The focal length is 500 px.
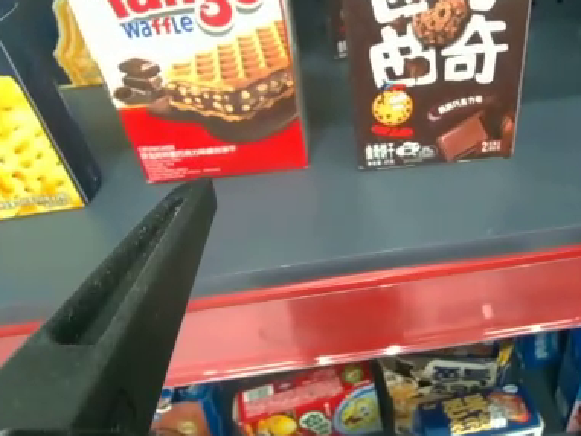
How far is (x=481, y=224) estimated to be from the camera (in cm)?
23.8

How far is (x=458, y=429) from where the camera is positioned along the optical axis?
16.87 inches

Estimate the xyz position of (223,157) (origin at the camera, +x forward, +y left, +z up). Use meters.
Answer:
(0.300, 0.037, 0.035)

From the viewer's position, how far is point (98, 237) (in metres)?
0.28

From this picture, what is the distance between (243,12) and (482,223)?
155 mm

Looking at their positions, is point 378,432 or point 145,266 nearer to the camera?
point 145,266

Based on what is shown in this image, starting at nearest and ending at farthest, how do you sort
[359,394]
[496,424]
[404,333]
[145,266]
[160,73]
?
[145,266] → [404,333] → [160,73] → [496,424] → [359,394]

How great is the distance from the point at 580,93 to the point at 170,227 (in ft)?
1.07

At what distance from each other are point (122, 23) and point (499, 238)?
21.0cm

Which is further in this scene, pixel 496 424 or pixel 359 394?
pixel 359 394

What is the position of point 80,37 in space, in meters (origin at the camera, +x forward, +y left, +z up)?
(0.428, 0.164, 0.143)

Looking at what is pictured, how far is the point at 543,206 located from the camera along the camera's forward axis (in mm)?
239

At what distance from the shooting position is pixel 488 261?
22.4 cm

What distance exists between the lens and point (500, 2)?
0.744 feet

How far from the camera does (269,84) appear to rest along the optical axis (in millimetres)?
270

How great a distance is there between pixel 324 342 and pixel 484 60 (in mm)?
163

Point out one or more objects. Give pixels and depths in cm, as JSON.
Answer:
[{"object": "wafer box", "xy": [194, 52], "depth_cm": 26.2}]

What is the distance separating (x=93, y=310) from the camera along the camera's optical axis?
0.09 m
